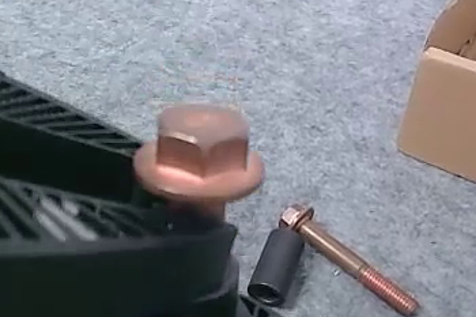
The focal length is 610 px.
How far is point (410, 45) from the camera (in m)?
0.42
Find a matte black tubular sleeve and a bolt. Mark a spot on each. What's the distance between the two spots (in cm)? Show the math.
Matte black tubular sleeve: at (275, 272), depth ≈ 27.5 cm
Bolt: at (295, 215), depth ≈ 29.8 cm
Difference in the image plane ≈ 2.8 cm
Depth difference = 29.8 − 27.5 = 2.3 cm
Total distance = √(difference in the image plane² + depth difference²) = √(2.8² + 2.3²) = 3.6 cm
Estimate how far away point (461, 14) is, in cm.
36.1
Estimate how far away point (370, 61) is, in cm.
40.8
